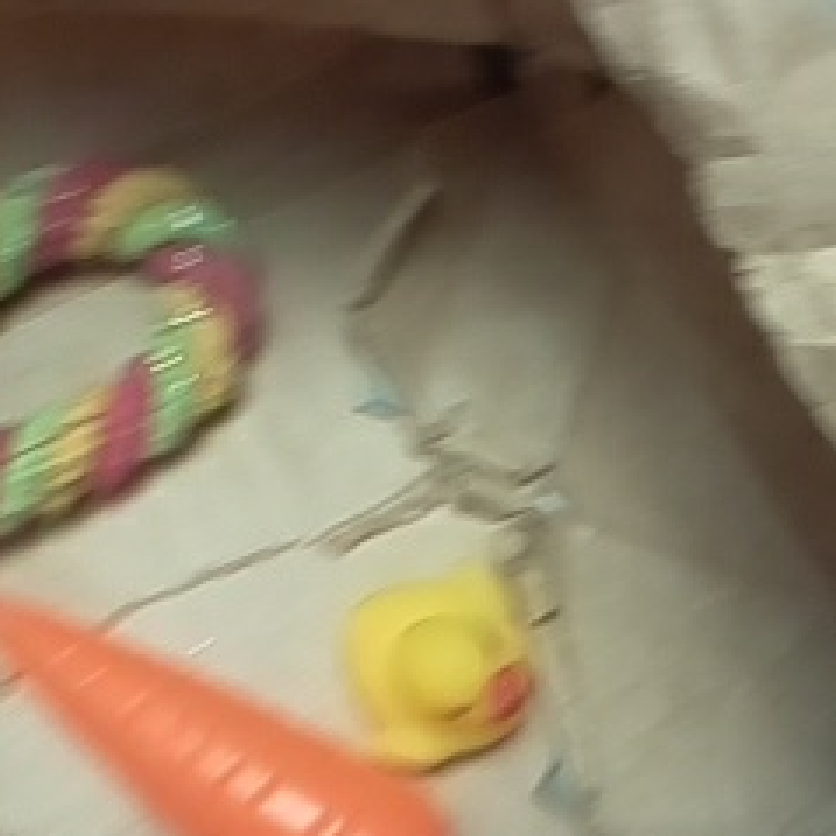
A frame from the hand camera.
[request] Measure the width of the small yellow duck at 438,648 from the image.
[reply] around 3.0 centimeters
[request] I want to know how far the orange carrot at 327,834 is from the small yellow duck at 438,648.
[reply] around 3.7 centimeters
